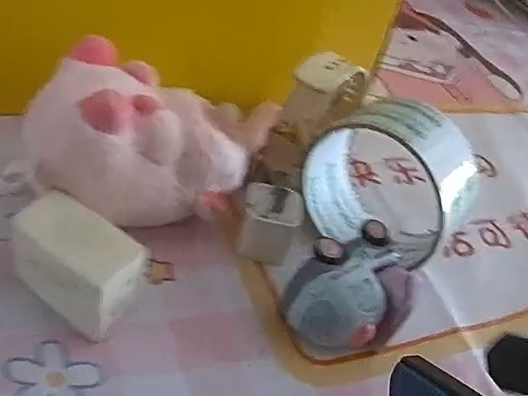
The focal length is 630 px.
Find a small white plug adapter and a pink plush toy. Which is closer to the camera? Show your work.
Small white plug adapter: at (271, 224), depth ~ 29.5 cm
Pink plush toy: at (136, 144), depth ~ 26.7 cm
Depths: 26.7 < 29.5
Closer: pink plush toy
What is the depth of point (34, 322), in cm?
26.3
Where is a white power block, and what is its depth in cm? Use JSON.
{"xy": [77, 266], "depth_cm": 23.9}
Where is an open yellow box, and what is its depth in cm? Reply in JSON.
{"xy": [187, 17], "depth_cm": 33.7}
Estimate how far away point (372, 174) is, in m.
0.381
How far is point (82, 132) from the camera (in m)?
0.251
